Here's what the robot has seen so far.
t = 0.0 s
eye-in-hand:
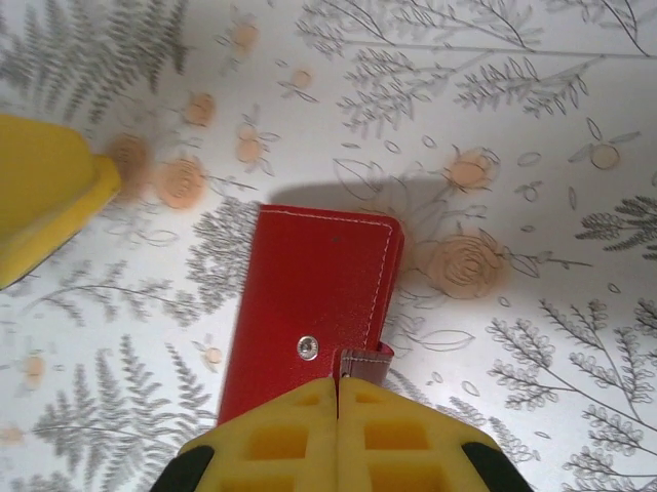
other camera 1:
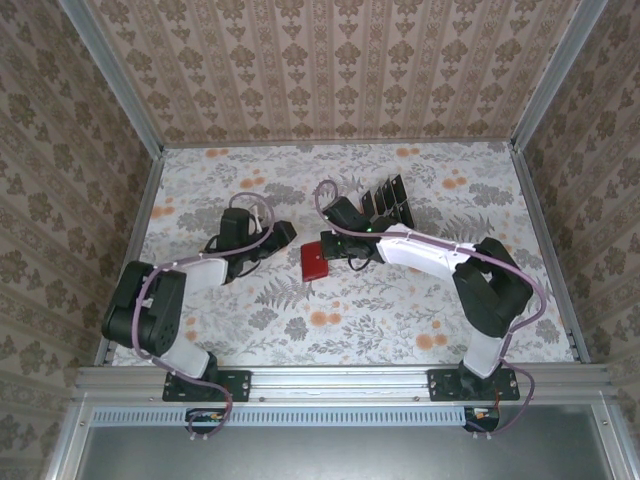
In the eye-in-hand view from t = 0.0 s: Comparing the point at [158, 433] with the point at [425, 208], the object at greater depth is the point at [158, 433].
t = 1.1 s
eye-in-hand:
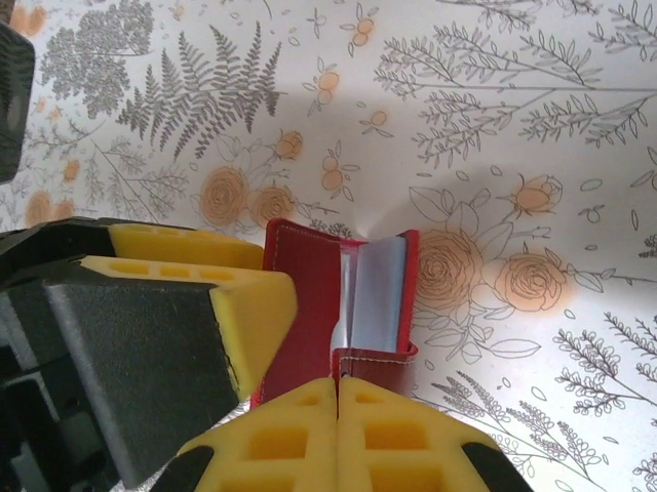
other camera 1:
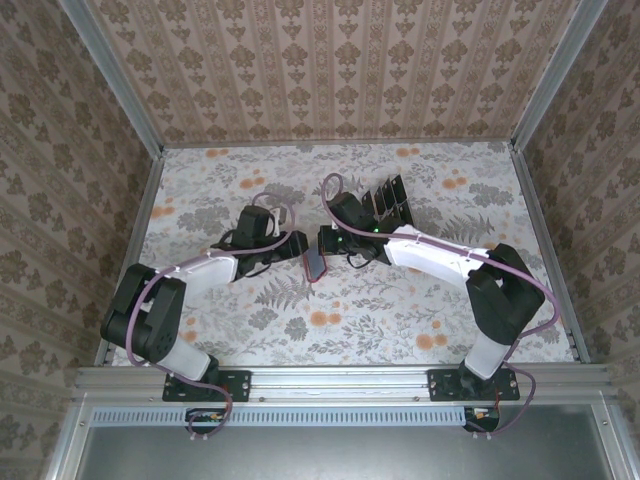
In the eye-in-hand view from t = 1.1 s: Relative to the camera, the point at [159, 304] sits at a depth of 3.8 in.
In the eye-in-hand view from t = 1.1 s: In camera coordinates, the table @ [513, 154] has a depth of 7.4 in.
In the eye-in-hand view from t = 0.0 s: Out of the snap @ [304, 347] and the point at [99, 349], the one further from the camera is the point at [99, 349].
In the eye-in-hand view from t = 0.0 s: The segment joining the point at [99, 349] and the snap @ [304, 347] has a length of 5.5 in.
